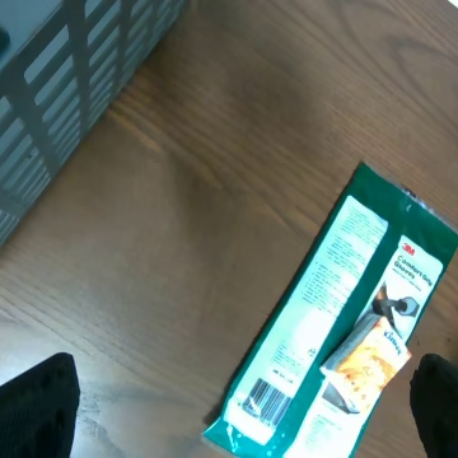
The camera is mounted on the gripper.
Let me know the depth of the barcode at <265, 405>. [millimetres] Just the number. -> 360
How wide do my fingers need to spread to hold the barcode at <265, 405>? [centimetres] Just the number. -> 3.7
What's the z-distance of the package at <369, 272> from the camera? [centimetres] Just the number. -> 40.5
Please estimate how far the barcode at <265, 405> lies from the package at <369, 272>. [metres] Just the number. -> 0.158
